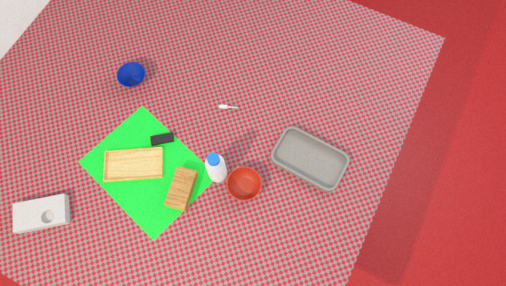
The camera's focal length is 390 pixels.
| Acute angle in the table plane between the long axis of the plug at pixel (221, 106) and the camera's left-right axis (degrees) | 5 degrees |
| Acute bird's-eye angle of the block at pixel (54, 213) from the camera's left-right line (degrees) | 11 degrees |
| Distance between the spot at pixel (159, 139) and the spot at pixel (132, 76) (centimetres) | 22 centimetres |
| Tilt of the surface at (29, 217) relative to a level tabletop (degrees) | 0 degrees |
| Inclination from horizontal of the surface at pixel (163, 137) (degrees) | 0 degrees |
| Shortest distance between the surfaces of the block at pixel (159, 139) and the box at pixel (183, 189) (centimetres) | 8 centimetres |
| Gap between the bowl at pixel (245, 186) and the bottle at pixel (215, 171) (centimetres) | 1 centimetre |
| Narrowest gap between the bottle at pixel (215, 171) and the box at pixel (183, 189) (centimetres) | 3 centimetres |
